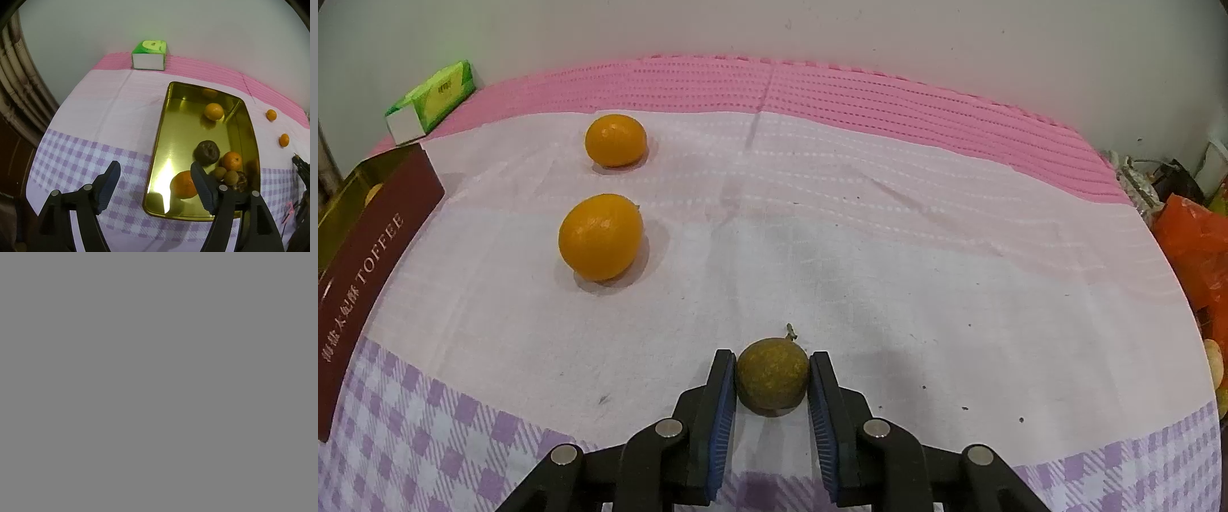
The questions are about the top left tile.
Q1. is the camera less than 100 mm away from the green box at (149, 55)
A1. no

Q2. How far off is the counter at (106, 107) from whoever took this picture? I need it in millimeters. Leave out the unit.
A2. 257

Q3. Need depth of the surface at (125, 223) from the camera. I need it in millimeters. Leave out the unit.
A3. 136

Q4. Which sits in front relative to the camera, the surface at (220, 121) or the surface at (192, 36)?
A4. surface at (220, 121)

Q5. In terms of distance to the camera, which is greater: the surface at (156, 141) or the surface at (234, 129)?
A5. surface at (234, 129)

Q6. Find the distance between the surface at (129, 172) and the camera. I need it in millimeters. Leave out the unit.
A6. 182

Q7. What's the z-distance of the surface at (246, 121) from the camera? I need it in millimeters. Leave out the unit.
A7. 198

